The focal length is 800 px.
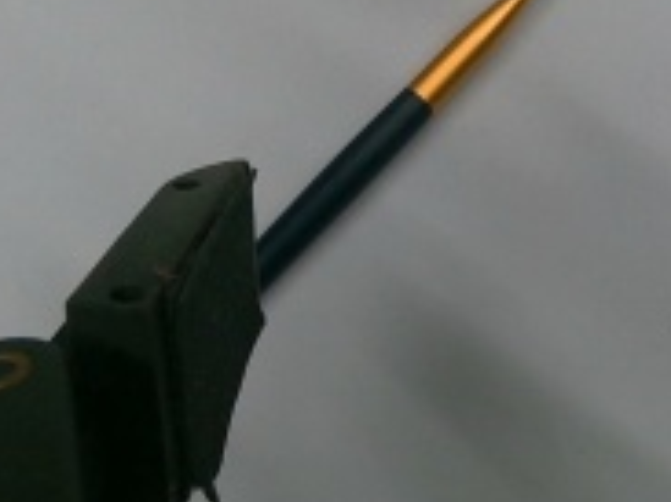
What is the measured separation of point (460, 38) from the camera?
15.6cm

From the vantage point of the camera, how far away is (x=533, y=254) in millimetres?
150

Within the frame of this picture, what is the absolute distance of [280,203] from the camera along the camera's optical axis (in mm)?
155

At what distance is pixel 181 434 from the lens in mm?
76

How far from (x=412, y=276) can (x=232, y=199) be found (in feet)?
0.214

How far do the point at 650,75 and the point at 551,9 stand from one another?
2.4 cm

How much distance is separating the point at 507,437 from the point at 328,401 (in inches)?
1.30

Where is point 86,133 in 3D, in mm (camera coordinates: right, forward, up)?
(-49, 160, 23)

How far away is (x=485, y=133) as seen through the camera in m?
0.154

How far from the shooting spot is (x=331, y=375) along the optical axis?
149 mm

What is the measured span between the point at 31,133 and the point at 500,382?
0.103m

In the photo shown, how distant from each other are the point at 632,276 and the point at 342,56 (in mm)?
71

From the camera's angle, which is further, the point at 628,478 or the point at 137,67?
the point at 137,67

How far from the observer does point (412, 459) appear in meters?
0.145

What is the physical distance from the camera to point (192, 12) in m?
0.163

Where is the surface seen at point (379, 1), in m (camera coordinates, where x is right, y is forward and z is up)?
(0.009, 0.161, 0.051)

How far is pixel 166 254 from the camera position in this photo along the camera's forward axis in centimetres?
7.8

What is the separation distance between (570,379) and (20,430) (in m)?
0.107

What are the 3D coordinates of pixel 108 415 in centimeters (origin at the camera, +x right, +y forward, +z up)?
(-2.0, 7.3, -1.4)
